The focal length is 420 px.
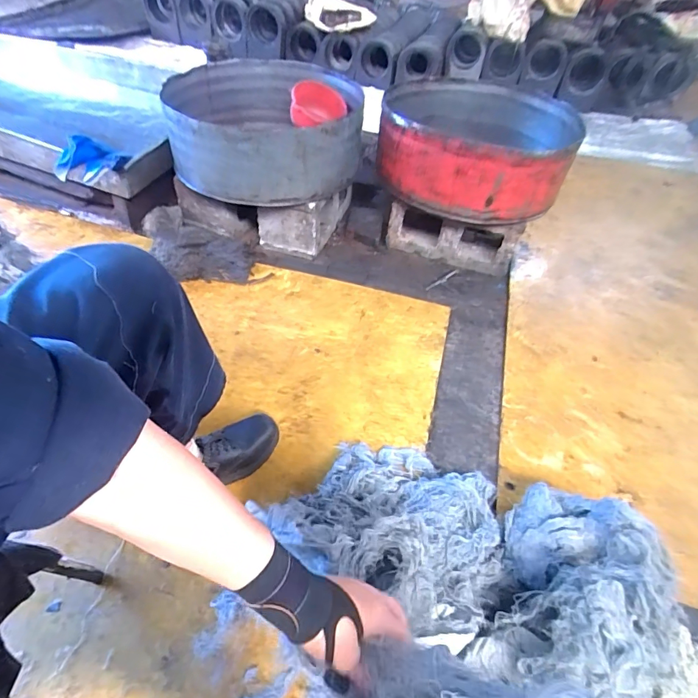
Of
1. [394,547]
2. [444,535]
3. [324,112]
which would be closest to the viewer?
[394,547]

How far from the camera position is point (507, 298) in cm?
118.3

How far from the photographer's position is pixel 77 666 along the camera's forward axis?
601 mm

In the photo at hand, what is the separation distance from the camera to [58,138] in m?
1.421

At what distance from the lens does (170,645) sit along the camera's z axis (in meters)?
0.623

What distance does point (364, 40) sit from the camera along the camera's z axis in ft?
7.545

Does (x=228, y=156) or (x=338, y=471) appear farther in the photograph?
(x=228, y=156)

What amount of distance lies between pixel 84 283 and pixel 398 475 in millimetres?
599

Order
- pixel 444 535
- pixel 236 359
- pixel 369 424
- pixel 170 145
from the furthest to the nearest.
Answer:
pixel 170 145 > pixel 236 359 > pixel 369 424 > pixel 444 535

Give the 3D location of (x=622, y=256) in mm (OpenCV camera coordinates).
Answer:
(868, -293, 1341)

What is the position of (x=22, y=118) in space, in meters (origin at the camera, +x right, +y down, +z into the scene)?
(-1.149, -0.812, 1.487)

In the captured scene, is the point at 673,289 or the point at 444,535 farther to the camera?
the point at 673,289

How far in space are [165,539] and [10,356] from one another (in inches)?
6.46

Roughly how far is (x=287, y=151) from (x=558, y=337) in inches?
32.84

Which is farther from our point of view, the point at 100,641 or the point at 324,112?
the point at 324,112

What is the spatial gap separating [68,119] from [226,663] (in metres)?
1.903

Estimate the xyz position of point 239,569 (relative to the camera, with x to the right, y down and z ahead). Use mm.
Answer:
(-86, 172, 329)

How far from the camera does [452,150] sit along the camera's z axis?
3.361 feet

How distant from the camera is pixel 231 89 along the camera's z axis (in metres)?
1.394

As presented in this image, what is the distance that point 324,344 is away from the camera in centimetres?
104.3

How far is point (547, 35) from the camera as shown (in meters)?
2.099

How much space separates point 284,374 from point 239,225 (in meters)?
0.583

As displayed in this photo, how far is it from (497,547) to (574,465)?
28.2 centimetres
